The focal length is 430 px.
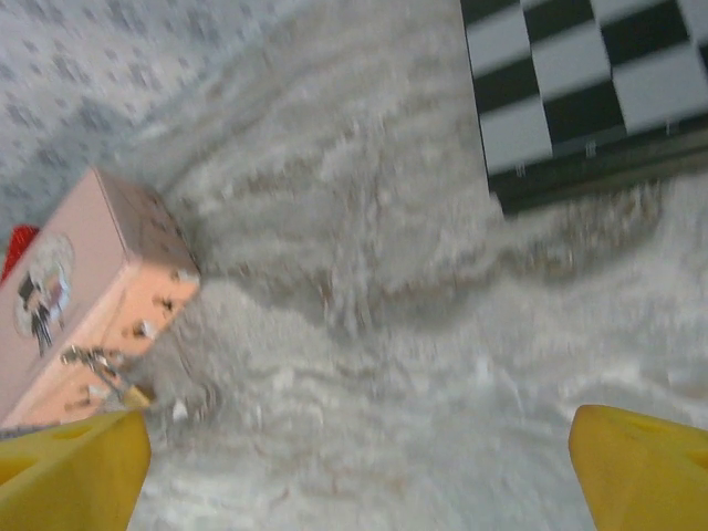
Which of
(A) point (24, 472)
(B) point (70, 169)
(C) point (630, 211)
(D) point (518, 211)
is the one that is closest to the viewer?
(A) point (24, 472)

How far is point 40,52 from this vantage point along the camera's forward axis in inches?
19.70

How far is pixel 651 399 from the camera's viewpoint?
23.1cm

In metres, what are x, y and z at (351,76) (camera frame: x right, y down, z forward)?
(-0.005, -0.186, 0.427)

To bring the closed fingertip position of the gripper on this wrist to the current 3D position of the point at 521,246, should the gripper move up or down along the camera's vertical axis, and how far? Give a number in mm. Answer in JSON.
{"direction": "up", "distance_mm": 49}

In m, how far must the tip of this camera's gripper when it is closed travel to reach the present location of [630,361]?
0.213

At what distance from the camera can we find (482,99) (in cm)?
29.5

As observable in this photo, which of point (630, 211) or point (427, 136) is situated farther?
point (427, 136)

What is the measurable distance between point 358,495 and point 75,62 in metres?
0.572

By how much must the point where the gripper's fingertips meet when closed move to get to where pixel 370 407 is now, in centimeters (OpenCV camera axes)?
(0.9, 7.0, 22.7)

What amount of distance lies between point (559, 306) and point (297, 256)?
0.225m

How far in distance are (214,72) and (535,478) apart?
1.852ft

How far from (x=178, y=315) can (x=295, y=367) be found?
0.174 meters

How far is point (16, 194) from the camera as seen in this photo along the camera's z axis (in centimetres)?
69.4

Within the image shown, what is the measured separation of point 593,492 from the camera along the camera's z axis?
87 mm

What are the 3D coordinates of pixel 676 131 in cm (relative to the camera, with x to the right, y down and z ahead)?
(16.8, -7.0, 22.5)

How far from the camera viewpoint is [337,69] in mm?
441

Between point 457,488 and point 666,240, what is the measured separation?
0.649 ft

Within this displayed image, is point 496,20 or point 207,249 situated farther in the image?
point 207,249

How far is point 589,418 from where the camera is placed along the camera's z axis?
0.087m

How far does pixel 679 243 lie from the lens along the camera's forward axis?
0.248 m

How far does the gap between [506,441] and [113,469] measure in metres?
0.241

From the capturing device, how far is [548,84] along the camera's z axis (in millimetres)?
272

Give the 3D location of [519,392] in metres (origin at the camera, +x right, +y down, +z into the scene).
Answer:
(0.102, 0.080, 0.270)

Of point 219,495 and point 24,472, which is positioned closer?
point 24,472

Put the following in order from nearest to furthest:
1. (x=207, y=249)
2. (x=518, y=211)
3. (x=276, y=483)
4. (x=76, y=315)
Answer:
(x=518, y=211) < (x=276, y=483) < (x=76, y=315) < (x=207, y=249)

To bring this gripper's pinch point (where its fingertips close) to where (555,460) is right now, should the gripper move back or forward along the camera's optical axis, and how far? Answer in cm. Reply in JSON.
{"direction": "forward", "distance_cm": 15.5}
